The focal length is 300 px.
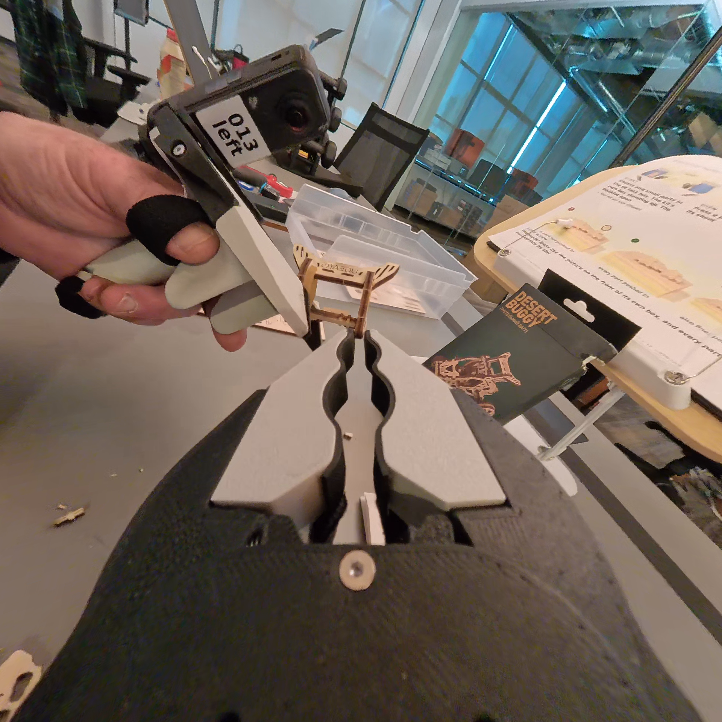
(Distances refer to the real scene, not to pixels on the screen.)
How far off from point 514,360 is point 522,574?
0.239 m

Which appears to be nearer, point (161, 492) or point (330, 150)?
point (161, 492)

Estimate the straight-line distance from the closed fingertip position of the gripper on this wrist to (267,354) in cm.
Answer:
19.8

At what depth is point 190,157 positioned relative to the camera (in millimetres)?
137

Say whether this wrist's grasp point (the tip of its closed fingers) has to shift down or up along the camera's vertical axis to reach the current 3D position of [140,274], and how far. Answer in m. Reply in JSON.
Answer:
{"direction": "up", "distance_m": 0.034}

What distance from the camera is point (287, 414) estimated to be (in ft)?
0.278

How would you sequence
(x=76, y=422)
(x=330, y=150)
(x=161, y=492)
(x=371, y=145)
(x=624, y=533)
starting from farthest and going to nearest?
(x=371, y=145), (x=330, y=150), (x=624, y=533), (x=76, y=422), (x=161, y=492)

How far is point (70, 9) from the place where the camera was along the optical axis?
106.9cm

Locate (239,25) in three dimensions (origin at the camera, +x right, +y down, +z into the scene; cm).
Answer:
(-140.4, -388.1, 350.7)

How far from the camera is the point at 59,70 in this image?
4.302 feet

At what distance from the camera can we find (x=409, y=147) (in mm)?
1442

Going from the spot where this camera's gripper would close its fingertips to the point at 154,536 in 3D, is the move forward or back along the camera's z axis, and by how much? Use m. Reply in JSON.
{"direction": "back", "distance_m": 0.095}

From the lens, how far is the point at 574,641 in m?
0.042

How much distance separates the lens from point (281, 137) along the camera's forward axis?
204 millimetres

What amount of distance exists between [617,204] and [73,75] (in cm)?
212.5

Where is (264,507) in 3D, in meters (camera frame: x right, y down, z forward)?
(-0.020, 0.030, 0.063)

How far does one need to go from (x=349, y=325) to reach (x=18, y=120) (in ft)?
0.605

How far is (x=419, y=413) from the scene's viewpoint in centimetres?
8.6

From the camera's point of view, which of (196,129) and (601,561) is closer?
(601,561)

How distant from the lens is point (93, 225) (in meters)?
0.159

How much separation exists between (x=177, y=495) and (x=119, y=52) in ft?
9.126

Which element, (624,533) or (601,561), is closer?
(601,561)

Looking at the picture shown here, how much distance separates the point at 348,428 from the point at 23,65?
2.231 meters

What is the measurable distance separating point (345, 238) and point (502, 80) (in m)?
6.107

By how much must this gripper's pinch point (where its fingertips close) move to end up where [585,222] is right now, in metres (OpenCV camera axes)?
(0.258, -0.145, 0.196)

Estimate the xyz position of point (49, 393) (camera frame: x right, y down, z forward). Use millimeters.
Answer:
(-210, 22, 205)

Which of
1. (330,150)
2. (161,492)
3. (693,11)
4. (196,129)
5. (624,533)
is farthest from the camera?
(693,11)
